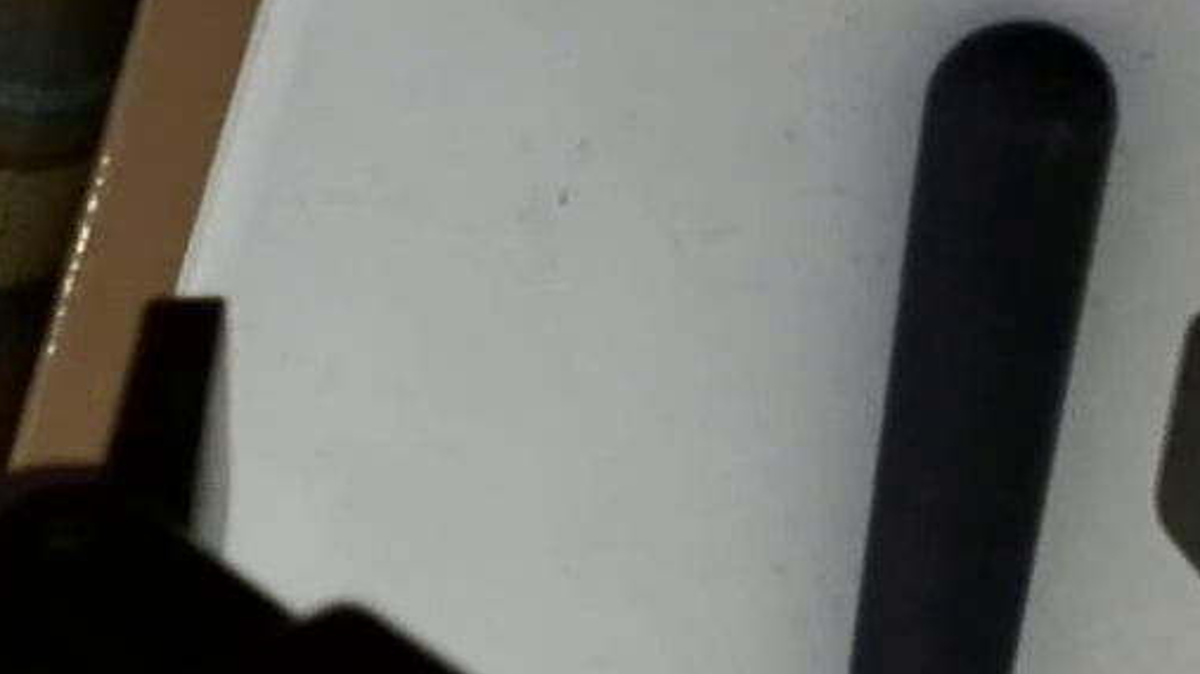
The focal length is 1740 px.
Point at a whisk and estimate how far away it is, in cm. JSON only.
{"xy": [981, 386], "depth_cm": 23.9}
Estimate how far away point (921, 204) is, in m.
0.239
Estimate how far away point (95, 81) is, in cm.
34.1
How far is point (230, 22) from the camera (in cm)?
29.5
